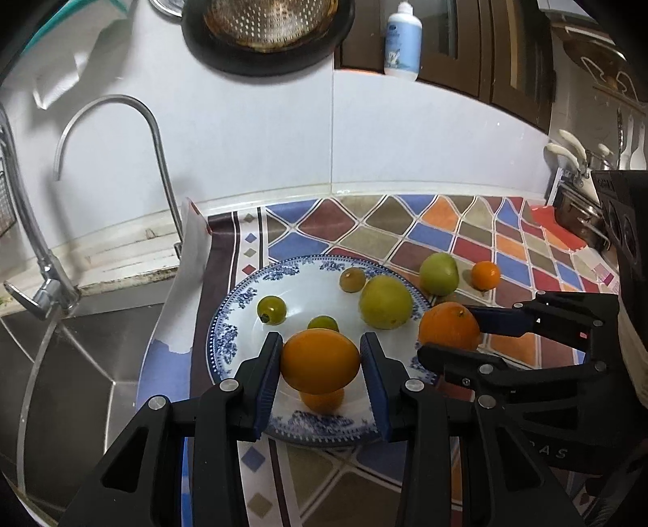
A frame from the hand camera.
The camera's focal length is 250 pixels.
Suppose each object is pasted where the other one was. Is the yellow-green fruit at [385, 304] now to the right or left of the green round fruit at [271, 308]?
(A) right (B) left

(B)

A point one quarter of the way from the yellow-green fruit at [385, 304] toward the green round fruit at [271, 308] lies on which side of the yellow-green fruit at [385, 304], left or right?
(A) left (B) right

(A)

If a robot cleared objects in order of distance from the camera, nearest first, would the green round fruit at [271, 308] be cleared before the orange at [320, 361]?
(A) yes (B) no

(B)

If the yellow-green fruit at [385, 304] and the orange at [320, 361] swapped places, would the yellow-green fruit at [385, 304] end up closer to the camera than it is now?
(A) yes (B) no

(A)

